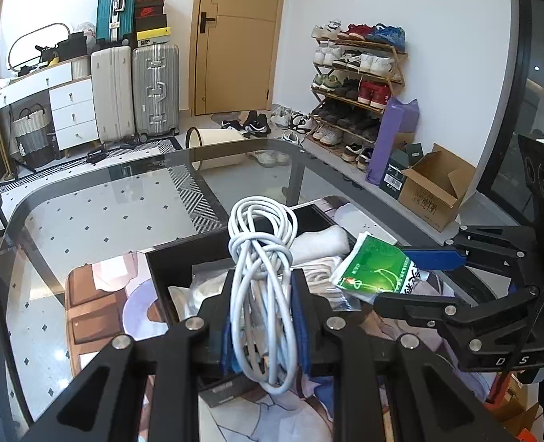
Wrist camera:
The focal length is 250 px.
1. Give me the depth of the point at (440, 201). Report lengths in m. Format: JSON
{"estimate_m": 1.057}
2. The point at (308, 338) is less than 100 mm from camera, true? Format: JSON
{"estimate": true}
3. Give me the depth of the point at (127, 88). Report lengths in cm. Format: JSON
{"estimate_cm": 128.9}
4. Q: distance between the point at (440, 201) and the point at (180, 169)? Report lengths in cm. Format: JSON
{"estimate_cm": 121.5}
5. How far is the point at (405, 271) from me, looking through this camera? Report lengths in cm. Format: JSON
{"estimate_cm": 14.0}
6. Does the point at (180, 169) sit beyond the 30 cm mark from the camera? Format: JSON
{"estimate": true}
